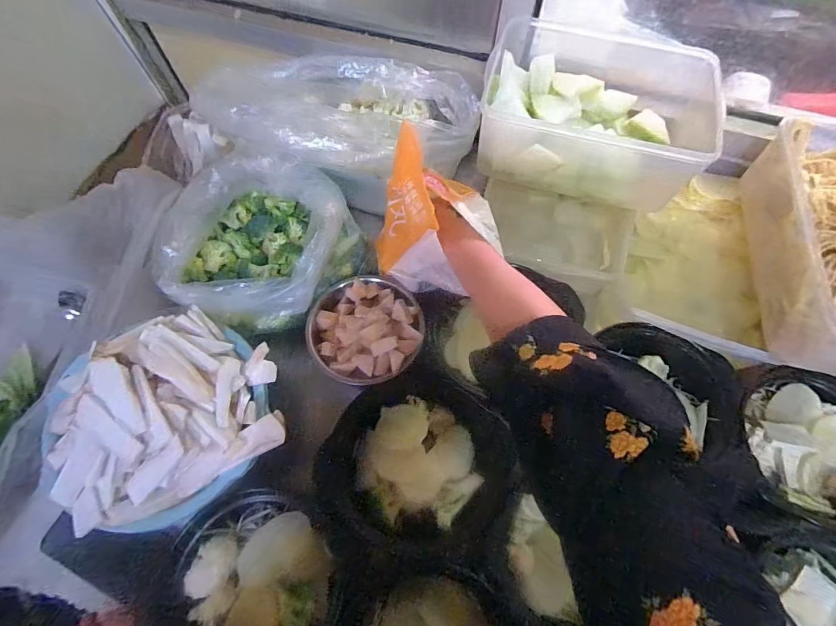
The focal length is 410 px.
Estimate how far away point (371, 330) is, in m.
0.461
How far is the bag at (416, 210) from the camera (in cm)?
45.1
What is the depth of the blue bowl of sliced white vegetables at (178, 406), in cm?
42.5
